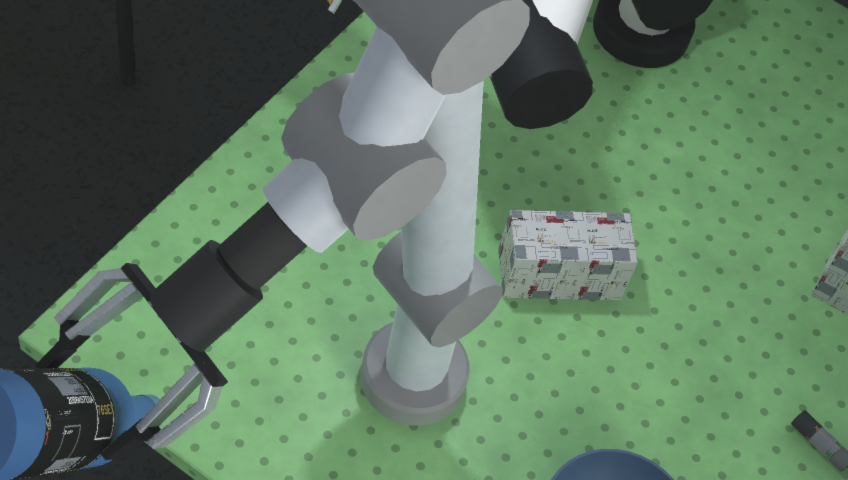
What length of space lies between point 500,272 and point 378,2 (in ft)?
2.20

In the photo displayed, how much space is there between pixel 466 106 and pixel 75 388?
0.34m

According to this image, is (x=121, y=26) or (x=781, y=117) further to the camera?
(x=121, y=26)

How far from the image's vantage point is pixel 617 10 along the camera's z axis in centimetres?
180.3

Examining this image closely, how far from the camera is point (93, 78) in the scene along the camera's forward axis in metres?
2.66

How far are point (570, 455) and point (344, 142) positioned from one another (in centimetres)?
58.5

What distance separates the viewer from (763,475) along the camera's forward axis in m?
1.52

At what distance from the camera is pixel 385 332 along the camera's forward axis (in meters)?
1.52

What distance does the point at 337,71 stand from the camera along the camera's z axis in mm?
1742

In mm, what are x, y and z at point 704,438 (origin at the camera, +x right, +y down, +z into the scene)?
(289, 204, 1536)

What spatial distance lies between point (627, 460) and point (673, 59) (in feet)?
1.84

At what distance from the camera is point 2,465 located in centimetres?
95.7

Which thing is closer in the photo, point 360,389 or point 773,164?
point 360,389

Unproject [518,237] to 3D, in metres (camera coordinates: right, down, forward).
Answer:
(0.098, -0.003, 1.550)

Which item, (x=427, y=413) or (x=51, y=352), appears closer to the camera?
(x=51, y=352)

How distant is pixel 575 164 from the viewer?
1711 millimetres

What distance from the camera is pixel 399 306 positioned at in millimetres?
1395

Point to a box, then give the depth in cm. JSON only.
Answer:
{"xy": [566, 255], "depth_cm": 154.5}
